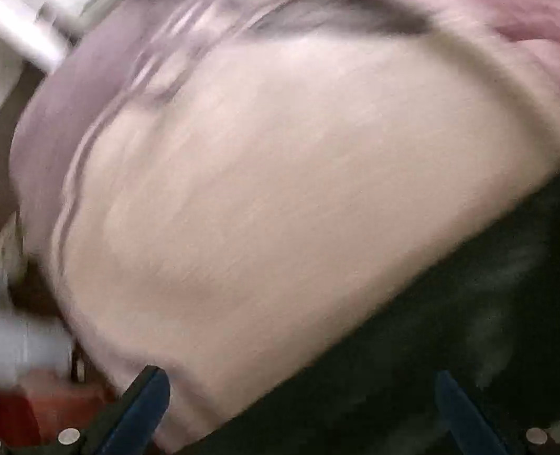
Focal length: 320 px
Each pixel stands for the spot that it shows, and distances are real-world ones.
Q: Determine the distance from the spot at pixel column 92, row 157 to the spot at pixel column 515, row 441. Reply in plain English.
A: I'd say 37.6 cm.
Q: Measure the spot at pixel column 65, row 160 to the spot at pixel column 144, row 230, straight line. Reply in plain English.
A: It comes to 16.8 cm.
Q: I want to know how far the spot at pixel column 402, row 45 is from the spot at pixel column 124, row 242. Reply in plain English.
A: Roughly 29.0 cm.
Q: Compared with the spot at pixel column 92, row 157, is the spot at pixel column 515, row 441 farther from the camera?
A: No.
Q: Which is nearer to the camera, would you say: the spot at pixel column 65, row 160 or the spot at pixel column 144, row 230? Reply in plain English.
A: The spot at pixel column 144, row 230 is closer.
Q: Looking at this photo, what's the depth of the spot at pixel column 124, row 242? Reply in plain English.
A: The depth is 26.4 cm.
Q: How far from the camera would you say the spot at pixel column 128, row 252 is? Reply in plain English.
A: Looks like 26.2 cm.
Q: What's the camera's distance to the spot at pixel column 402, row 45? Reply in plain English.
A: 23.3 cm, roughly.
